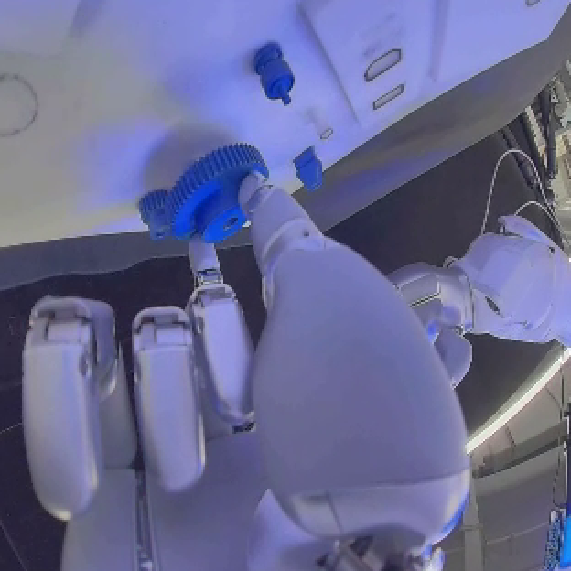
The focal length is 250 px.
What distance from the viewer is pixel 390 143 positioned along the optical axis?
10.20 inches

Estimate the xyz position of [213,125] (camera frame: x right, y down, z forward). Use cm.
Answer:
(-3.7, -6.7, 11.6)

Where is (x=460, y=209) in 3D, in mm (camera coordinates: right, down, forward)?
(469, -160, 557)

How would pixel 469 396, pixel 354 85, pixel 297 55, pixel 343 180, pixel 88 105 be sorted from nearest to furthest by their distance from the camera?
pixel 88 105, pixel 297 55, pixel 354 85, pixel 343 180, pixel 469 396

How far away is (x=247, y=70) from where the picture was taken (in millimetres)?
93

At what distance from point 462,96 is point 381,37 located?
187 mm

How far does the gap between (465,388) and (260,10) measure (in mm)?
1325

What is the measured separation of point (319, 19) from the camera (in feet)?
0.245

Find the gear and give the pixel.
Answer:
(215, 191)

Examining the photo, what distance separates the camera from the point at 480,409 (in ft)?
3.189

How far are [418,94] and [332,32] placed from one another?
0.119m

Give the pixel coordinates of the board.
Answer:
(118, 11)

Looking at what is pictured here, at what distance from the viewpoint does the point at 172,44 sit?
6.5cm

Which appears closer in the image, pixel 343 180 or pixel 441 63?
pixel 441 63

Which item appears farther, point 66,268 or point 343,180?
point 343,180

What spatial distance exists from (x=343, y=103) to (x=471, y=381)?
1254 mm

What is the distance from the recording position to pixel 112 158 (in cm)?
9.5

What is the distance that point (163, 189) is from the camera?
0.144 metres

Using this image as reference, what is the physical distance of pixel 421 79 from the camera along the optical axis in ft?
0.457
